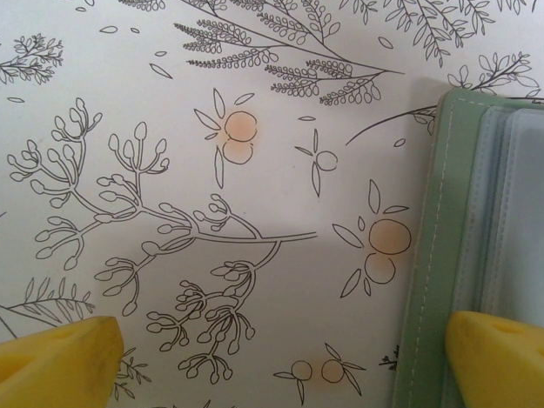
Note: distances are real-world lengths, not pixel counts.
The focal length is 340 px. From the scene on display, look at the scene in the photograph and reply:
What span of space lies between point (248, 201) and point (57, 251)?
0.063m

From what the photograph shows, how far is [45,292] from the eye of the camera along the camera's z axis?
0.106m

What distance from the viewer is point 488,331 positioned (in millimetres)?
75

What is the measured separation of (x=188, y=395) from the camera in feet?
0.330

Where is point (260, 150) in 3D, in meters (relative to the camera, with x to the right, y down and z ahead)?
(-0.004, -0.017, 0.108)

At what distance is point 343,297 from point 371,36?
0.085 m

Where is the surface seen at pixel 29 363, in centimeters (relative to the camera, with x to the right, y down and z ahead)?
(-4.9, 3.2, 6.8)

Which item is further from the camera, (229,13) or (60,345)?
(229,13)

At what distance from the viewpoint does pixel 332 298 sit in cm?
10.2

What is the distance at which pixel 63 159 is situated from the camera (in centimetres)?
11.1

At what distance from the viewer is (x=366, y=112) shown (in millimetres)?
108

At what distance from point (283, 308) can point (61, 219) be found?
7.6 cm

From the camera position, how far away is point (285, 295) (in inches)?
4.03

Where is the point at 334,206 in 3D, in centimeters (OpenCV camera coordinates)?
(1.9, 0.1, 10.5)

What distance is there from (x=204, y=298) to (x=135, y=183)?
43 mm

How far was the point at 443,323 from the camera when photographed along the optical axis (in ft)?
0.314

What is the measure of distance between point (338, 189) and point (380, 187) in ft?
0.043

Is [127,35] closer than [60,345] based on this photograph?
No

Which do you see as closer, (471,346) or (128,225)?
(471,346)

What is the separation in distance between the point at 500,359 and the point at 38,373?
94 millimetres

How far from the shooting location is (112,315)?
0.343 ft
